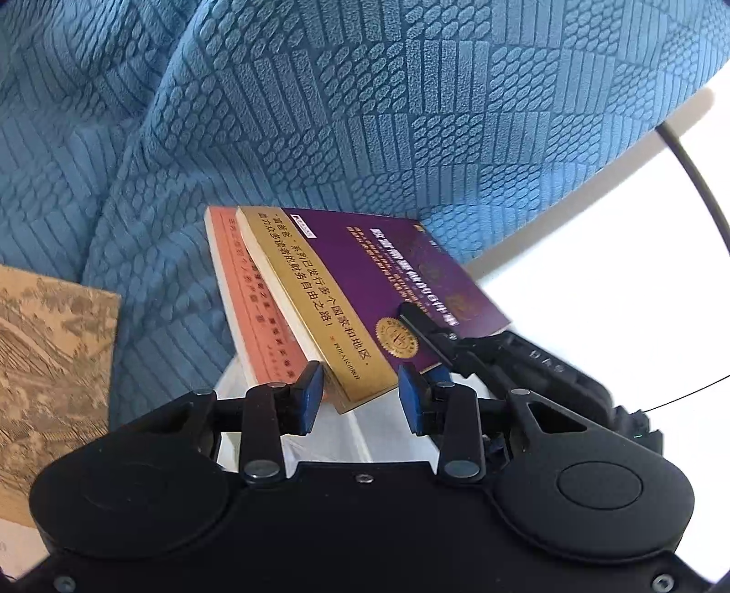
[request] I'd like the distance from the camera to the surface at (126, 50). Answer in millimeters.
[reply] Around 158 mm.
[request] I'd like the distance from the camera to the surface at (256, 221). Answer in millimeters.
[reply] Around 222 mm.
[request] I'd like the distance from the camera to the surface at (464, 214). Answer in millimeters.
[reply] Around 334 mm.
